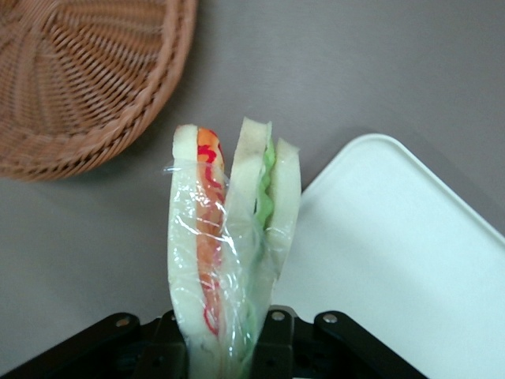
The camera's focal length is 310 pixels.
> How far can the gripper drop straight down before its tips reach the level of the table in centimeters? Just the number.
14.1
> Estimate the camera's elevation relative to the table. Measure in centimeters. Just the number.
28.8
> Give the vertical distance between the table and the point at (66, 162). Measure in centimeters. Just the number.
4.6
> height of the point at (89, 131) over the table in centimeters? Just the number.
1.6
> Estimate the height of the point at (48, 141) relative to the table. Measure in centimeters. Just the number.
1.9
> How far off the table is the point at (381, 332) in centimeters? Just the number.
0.0
